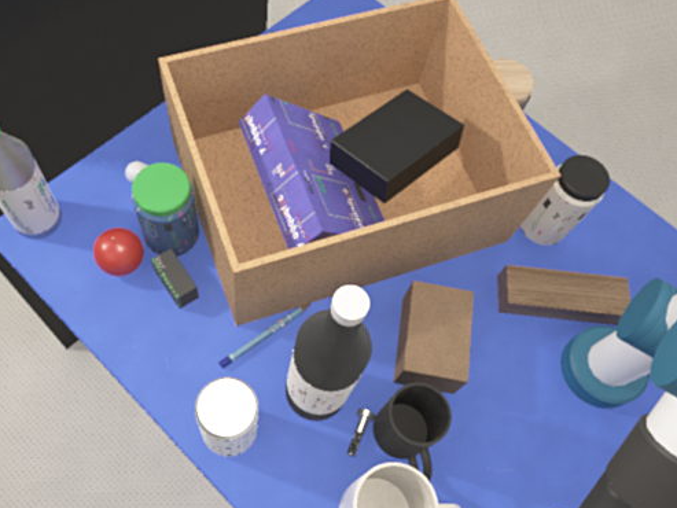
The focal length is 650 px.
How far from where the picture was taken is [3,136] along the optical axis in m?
0.698

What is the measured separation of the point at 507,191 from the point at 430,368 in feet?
0.735

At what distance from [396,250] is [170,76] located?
1.126 feet

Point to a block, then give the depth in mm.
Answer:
(562, 294), 865 mm

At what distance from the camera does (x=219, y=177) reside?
0.914m

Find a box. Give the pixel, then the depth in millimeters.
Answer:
[304,173], 779 millimeters

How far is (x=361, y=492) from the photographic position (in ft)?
2.468

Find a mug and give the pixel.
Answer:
(415, 422)

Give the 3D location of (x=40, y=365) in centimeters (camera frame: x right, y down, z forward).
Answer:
(-80.4, 30.2, 168.6)

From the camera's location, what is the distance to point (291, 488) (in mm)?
747

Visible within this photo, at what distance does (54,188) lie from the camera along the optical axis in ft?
2.876

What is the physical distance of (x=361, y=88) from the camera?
988 mm

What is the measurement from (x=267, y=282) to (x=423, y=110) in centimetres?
30.9

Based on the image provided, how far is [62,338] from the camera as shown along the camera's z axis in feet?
5.411

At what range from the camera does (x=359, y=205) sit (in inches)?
33.01

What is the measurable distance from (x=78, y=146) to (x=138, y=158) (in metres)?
0.336

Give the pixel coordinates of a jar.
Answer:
[567,199]

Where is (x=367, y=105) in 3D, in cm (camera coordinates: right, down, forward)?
(4.3, -22.7, 100.3)
